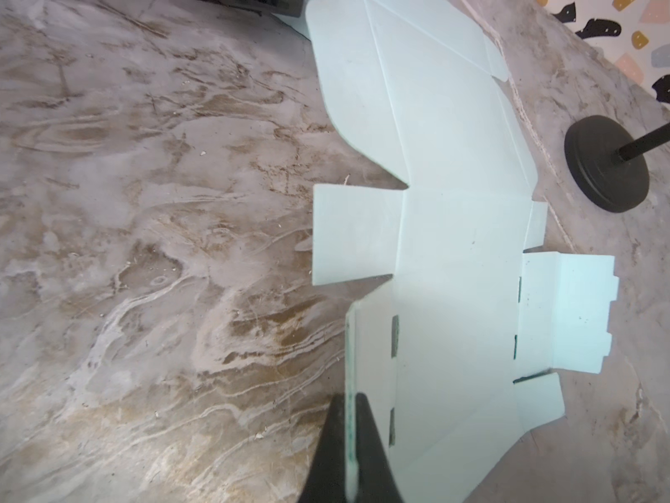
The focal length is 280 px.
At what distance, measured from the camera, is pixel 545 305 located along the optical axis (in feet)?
0.78

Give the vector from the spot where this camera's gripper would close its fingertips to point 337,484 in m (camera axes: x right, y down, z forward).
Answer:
(-0.003, -0.002, -0.033)

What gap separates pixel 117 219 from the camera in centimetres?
19.4

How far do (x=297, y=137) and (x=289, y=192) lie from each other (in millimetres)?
48

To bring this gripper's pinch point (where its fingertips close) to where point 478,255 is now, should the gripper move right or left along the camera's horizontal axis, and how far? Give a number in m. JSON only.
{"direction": "right", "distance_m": 0.096}

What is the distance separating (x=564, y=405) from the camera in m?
0.24

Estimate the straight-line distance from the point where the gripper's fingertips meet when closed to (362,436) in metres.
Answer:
0.02

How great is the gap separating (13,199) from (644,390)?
529mm

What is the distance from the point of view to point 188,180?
0.688ft

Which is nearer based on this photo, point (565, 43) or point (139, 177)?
point (139, 177)

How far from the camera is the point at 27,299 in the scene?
173 mm

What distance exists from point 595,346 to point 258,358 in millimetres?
270

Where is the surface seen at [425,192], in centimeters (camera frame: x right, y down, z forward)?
(5.3, -3.2, 16.2)

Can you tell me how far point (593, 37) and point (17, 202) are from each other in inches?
26.97

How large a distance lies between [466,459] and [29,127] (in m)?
0.36

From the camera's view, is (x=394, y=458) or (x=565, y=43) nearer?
(x=394, y=458)

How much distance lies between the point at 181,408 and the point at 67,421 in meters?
0.06

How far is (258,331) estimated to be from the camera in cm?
19.7

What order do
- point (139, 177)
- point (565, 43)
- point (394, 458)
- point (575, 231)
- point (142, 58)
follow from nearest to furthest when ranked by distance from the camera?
point (394, 458), point (139, 177), point (142, 58), point (575, 231), point (565, 43)

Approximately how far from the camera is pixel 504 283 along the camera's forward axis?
21.6 centimetres

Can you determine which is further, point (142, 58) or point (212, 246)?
point (142, 58)

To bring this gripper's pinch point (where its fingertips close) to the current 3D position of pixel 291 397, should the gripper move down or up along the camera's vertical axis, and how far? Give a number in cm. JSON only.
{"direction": "down", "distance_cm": 4.2}

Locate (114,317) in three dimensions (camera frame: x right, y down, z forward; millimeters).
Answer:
(-134, 38, 181)

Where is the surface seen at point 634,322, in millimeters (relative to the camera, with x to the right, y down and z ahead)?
(313, 70, 280)

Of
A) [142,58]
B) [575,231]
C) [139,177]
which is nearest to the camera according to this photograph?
[139,177]

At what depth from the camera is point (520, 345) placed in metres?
0.23

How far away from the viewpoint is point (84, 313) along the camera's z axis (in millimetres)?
178
